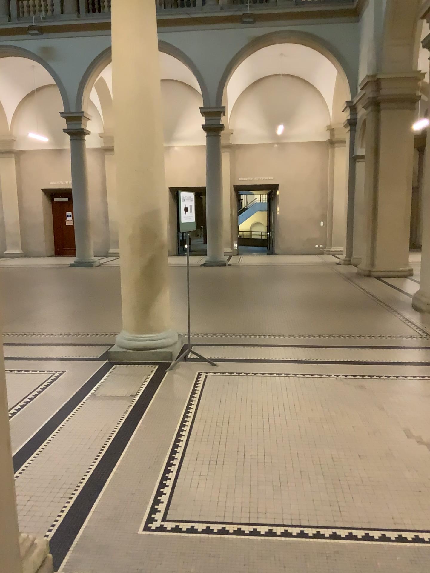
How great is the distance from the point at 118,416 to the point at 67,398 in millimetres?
617

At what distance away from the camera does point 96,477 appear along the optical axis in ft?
9.43

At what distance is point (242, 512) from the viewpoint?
8.25ft

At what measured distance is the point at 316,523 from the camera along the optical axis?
2412 mm

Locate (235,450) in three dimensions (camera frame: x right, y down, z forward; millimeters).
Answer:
(141, 1139, 3189)

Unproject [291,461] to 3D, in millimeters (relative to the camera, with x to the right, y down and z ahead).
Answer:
(491, 1154, 3029)

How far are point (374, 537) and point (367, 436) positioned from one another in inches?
42.5

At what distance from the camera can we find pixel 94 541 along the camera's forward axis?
7.59 feet

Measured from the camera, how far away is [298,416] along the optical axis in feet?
12.1

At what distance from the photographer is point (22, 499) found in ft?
8.66

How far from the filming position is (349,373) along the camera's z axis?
4.59m

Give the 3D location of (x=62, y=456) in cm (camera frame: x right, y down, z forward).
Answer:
(-99, 116, 311)

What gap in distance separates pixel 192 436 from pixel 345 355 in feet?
7.35

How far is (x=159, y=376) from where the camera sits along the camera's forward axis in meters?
4.66

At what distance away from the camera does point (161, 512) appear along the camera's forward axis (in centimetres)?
252
